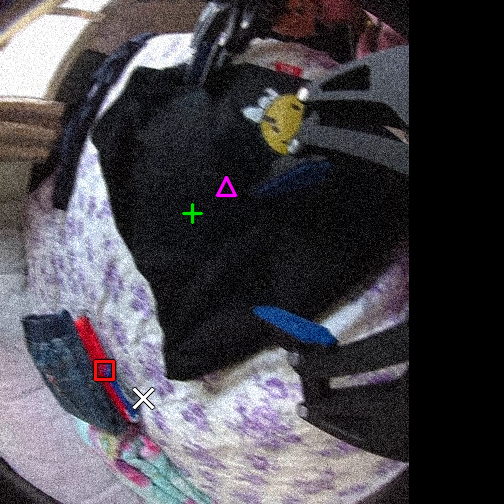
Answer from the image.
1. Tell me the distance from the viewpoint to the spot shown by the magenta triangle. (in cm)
It's roughly 11.8cm from the lens.
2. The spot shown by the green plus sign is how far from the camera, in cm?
Depth: 13.3cm.
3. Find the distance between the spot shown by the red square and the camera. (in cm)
Somewhere near 27.0cm.
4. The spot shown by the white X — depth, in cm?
Somewhere near 25.1cm.
